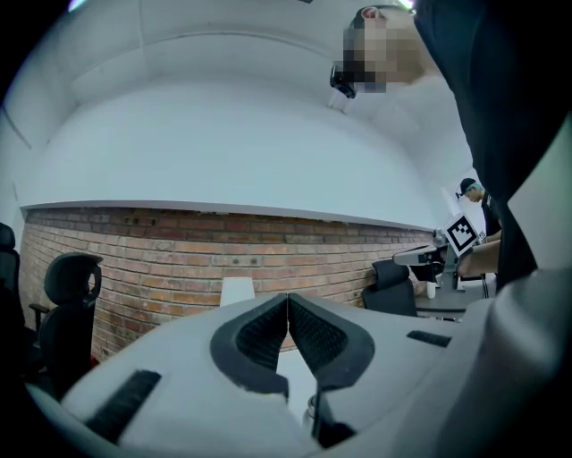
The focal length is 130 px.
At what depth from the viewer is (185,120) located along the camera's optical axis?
558 mm

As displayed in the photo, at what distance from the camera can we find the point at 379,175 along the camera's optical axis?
3.167 feet

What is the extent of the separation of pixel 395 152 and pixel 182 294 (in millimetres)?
2368

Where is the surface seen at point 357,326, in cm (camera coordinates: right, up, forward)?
(3.6, -5.1, 5.7)

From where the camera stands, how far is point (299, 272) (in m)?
0.684

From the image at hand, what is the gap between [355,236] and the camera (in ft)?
2.874

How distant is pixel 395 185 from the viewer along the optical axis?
40.51 inches

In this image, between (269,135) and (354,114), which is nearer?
(269,135)

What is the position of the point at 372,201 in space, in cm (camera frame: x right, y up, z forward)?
(57.2, 18.5, 82.7)

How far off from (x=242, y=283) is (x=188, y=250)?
0.326m

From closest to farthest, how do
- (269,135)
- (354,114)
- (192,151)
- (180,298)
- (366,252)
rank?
(180,298), (192,151), (269,135), (366,252), (354,114)

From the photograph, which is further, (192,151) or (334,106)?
(334,106)

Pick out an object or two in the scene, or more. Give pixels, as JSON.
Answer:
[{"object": "cup", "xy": [311, 411]}]

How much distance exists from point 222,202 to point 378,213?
0.932 metres

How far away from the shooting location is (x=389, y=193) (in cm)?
94.5

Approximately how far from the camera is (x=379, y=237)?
96.3 cm

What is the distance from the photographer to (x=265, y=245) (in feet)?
2.191

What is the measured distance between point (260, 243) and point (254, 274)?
0.151 metres
